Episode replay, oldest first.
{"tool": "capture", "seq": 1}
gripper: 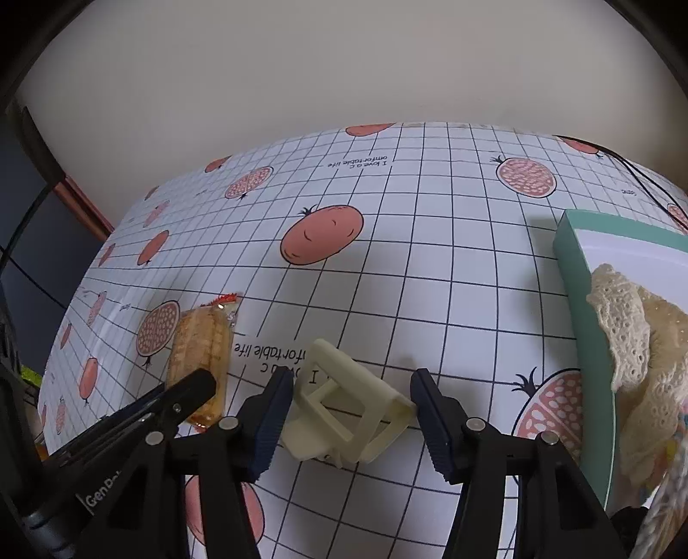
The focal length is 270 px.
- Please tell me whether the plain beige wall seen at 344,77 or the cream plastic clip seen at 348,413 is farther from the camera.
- the plain beige wall
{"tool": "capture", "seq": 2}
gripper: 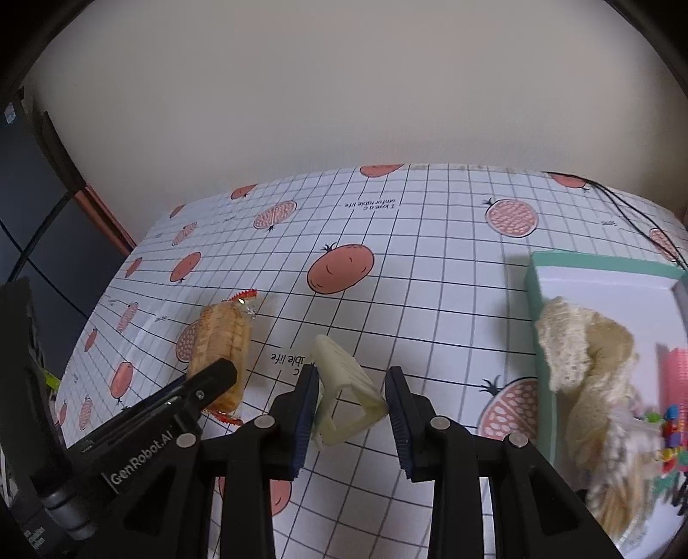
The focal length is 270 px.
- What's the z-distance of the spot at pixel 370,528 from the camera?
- approximately 4.9 inches
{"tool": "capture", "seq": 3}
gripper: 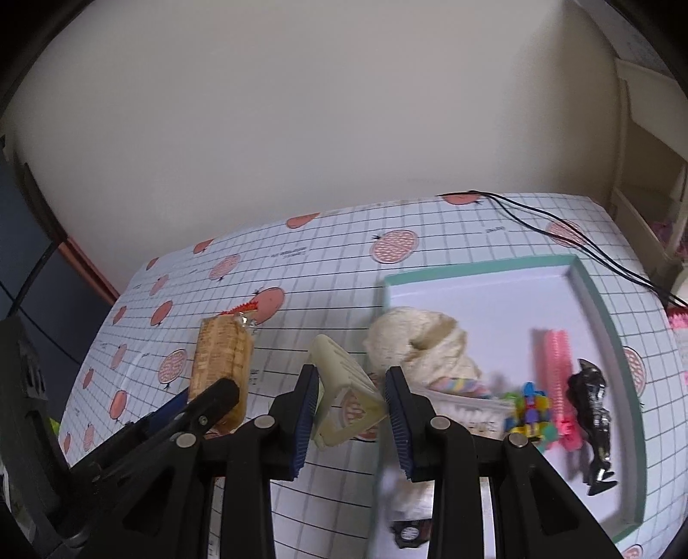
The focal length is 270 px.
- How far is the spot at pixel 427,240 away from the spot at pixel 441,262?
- approximately 1.9 inches
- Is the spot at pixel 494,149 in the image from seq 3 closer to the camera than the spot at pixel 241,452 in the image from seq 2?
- no
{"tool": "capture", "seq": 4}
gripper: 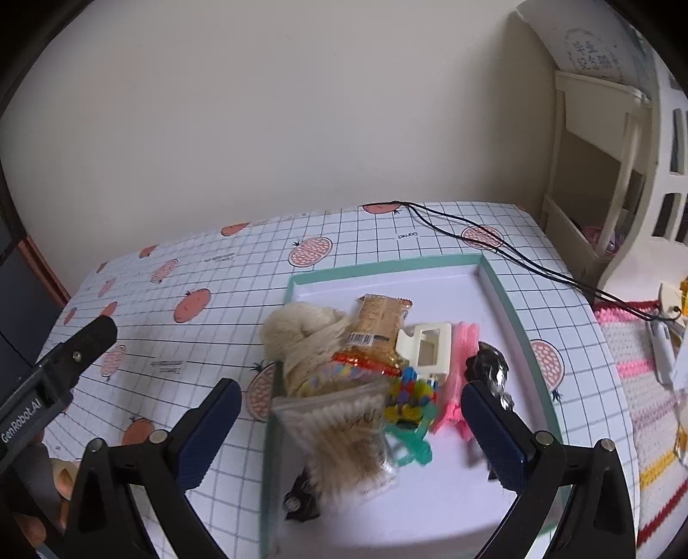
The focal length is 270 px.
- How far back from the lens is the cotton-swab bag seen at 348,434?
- approximately 6.1 inches
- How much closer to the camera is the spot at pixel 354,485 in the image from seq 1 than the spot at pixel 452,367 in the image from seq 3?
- 2.8 inches
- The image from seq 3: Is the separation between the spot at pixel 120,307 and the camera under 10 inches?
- no
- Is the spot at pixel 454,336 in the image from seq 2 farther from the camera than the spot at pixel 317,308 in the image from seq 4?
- no
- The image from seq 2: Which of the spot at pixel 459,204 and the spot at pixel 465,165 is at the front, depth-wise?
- the spot at pixel 459,204
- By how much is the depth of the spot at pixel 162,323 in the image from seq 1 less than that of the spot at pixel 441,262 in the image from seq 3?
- 3.8 inches
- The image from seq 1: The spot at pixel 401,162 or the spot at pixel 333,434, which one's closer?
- the spot at pixel 333,434
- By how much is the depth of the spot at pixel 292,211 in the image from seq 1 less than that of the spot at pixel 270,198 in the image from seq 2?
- 7.2 inches
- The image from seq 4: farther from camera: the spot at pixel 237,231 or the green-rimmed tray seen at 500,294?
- the spot at pixel 237,231
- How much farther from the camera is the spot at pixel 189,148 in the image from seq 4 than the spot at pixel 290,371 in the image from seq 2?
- 7.7 inches
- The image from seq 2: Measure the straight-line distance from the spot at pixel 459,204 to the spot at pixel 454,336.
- approximately 6.7 inches
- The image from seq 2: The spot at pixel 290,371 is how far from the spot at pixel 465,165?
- approximately 13.8 inches
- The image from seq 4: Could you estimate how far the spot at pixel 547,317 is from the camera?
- approximately 9.4 inches
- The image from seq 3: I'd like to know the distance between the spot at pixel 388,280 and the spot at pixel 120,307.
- approximately 31.9 inches
